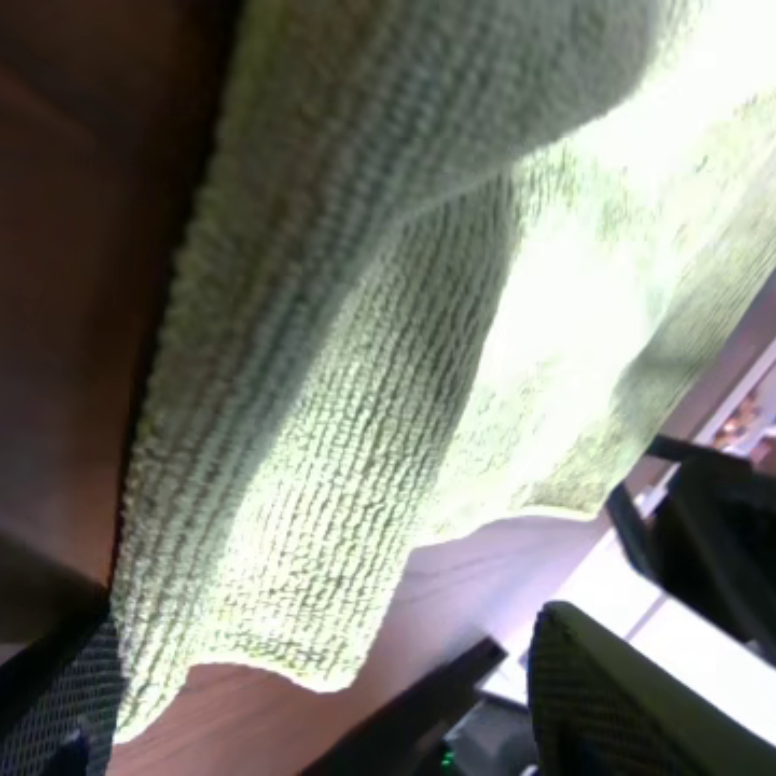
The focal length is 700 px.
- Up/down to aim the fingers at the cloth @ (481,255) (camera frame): Up.
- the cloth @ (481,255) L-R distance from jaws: Right: 2.5 cm.
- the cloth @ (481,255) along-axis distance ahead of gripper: 2.4 cm.
